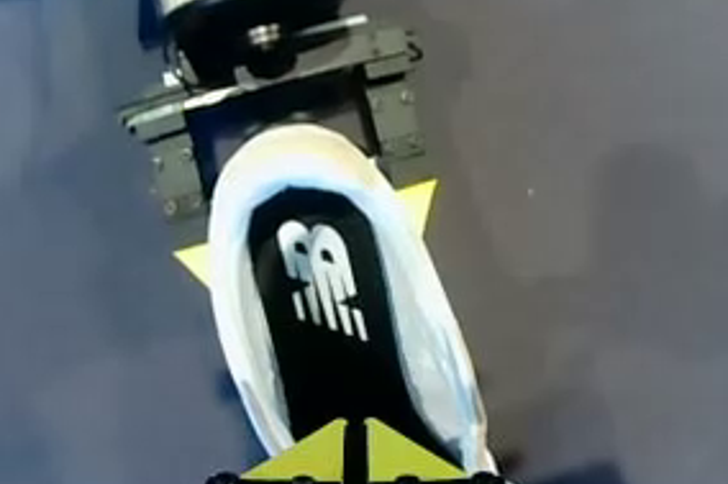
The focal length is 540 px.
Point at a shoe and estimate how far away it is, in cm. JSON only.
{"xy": [337, 323], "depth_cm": 24.2}
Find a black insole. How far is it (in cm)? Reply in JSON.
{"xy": [319, 275], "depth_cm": 24.2}
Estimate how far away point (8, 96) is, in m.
0.276
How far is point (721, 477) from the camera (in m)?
0.287
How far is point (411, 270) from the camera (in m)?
0.191
